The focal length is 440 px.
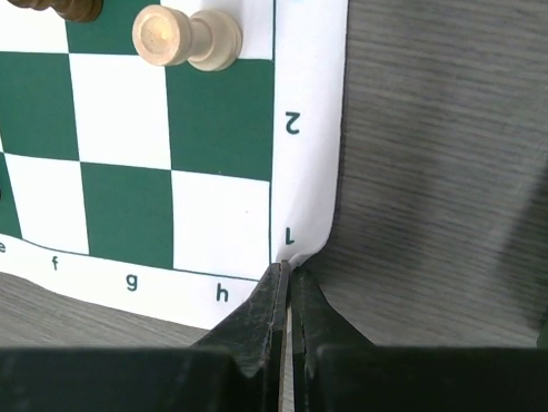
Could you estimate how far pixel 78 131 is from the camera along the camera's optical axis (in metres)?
0.16

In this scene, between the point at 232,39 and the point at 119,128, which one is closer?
the point at 232,39

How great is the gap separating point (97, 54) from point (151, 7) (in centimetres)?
4.8

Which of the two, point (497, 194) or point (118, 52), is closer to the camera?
point (497, 194)

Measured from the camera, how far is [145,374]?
0.03 m

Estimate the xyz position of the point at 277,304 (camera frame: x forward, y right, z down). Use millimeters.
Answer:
(107, 1, 24)

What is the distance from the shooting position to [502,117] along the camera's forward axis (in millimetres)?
114

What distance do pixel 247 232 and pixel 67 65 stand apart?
0.08 m

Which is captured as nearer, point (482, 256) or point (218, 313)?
point (482, 256)

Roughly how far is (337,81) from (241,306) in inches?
2.71

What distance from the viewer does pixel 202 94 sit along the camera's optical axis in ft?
0.46

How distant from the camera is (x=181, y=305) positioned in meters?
0.17

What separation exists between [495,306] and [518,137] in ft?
0.17

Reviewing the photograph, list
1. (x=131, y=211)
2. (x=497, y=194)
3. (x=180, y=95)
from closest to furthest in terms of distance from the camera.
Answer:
(x=497, y=194)
(x=180, y=95)
(x=131, y=211)

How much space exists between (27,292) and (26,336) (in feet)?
0.09

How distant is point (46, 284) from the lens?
19.2cm

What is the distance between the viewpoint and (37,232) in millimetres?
183

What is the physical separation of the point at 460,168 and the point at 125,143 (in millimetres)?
111

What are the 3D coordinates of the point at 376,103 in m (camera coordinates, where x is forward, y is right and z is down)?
(0.125, 0.029, -0.029)

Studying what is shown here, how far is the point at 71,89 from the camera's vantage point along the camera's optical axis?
15.6 cm

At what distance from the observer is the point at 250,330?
89 mm

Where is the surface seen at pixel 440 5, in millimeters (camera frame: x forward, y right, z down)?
(112, 43, -52)

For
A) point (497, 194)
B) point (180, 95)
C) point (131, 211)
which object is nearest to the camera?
point (497, 194)
